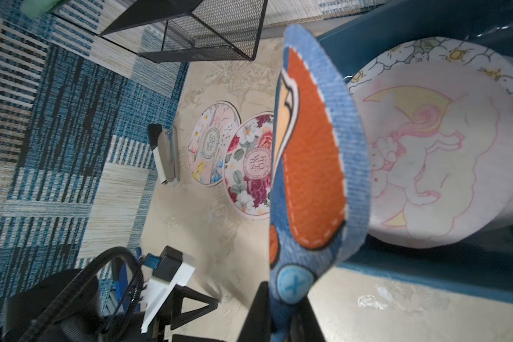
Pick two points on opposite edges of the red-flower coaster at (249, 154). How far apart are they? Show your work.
True size ≈ 17.2 cm
Opposite edges: (246, 215), (249, 119)
Size in the image = √((249 − 246)² + (215 − 119)²) = 96 px
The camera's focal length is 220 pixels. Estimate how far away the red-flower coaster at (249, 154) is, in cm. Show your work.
Depth = focal length × true size ÷ size in the image = 220 × 17.2 ÷ 96 = 39.4 cm
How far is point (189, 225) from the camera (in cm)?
48.7
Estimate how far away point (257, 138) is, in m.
0.406
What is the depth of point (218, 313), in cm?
39.6
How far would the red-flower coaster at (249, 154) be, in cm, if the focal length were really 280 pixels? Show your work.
Depth = focal length × true size ÷ size in the image = 280 × 17.2 ÷ 96 = 50.2 cm
